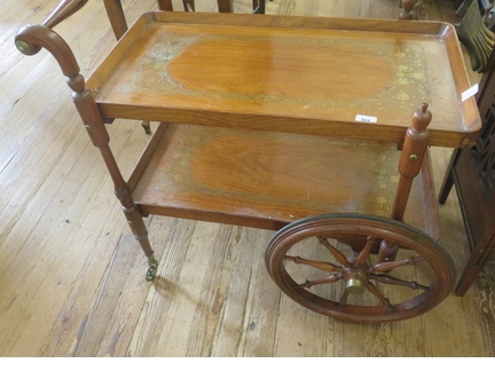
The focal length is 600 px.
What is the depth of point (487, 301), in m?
1.370
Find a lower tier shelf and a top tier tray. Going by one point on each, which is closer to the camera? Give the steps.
Lower tier shelf: at (273, 179), depth ≈ 128.6 cm
Top tier tray: at (290, 75), depth ≈ 115.2 cm
Compare the depths: 115.2 < 128.6
Answer: top tier tray
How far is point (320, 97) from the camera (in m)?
1.095
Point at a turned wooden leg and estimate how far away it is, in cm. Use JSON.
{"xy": [408, 171], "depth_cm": 101.1}
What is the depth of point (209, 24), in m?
1.297
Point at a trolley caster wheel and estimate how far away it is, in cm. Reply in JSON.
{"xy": [361, 271], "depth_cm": 118.6}
